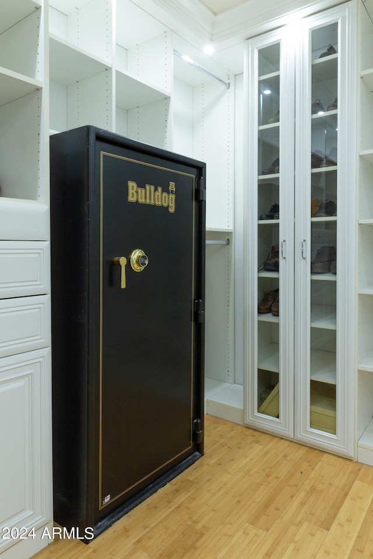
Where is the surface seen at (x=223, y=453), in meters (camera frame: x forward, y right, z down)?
(2.24, 0.21, 0.99)

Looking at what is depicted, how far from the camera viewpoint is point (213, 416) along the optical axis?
9.00ft

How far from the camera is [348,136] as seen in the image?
6.82ft

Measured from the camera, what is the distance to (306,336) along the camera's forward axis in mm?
2275

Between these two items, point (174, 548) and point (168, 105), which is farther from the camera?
point (168, 105)

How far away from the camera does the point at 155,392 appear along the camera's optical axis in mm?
1874

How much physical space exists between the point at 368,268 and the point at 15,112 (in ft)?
6.34

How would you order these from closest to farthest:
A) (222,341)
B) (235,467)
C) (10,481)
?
(10,481) < (235,467) < (222,341)

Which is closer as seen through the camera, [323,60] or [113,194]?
[113,194]

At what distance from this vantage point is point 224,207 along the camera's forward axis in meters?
2.98

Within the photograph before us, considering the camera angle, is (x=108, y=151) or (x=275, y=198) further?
(x=275, y=198)

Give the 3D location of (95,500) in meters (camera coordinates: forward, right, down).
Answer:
(1.59, -0.36, 0.88)

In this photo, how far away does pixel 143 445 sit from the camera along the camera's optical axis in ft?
5.96

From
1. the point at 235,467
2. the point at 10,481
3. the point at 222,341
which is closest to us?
the point at 10,481

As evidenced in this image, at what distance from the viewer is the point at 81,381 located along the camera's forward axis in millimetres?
1562

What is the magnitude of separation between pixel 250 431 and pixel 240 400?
25 cm

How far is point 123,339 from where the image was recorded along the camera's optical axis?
66.5 inches

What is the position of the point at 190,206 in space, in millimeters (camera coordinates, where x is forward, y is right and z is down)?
(2025, 19, -373)

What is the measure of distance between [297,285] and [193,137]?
5.00ft

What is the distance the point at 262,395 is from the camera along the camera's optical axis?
2494 mm

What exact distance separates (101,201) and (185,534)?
1377 millimetres

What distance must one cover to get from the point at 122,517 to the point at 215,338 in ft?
5.41

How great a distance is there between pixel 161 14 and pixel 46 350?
181 cm
